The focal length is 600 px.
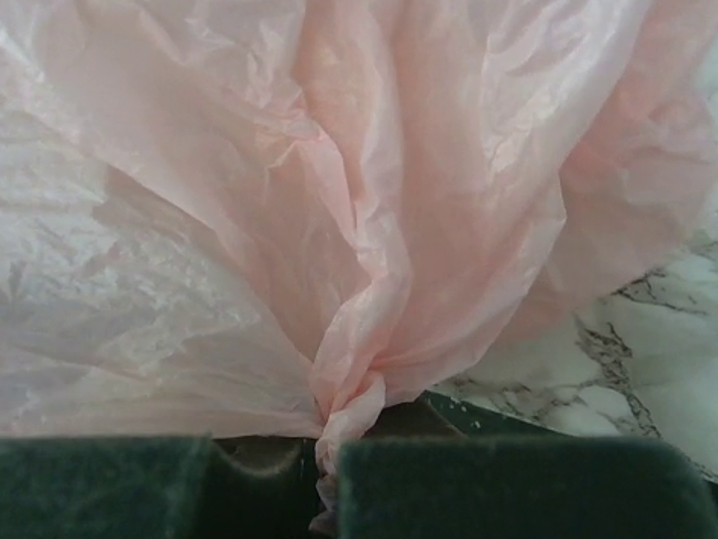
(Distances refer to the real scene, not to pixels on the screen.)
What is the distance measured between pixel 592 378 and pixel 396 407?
143mm

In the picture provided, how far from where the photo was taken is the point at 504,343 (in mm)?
227

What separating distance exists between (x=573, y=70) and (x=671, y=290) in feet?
0.294

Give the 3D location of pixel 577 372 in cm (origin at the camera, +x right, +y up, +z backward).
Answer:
(7.9, -3.7, -21.2)

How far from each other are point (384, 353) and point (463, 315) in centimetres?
2.1

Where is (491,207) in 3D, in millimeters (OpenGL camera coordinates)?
(30, 14, -133)

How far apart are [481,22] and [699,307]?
114mm

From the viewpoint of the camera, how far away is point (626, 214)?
0.175m

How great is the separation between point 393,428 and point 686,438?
15.5 centimetres

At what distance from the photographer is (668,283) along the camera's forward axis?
19.0 centimetres

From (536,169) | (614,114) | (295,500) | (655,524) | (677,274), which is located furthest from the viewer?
(677,274)

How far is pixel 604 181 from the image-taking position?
168 mm

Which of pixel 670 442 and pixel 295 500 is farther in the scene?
pixel 670 442

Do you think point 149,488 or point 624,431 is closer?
point 149,488

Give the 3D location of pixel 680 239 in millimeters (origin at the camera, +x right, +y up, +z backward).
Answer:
(102, 10, -184)

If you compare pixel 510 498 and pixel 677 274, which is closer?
pixel 510 498

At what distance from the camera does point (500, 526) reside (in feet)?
0.100

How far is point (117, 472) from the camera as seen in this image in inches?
1.30

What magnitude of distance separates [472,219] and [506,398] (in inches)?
4.74

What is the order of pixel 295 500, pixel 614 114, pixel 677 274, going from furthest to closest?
pixel 677 274
pixel 614 114
pixel 295 500

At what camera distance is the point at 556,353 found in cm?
21.6

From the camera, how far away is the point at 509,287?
5.08 inches

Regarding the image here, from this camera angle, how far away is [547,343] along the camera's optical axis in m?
0.218
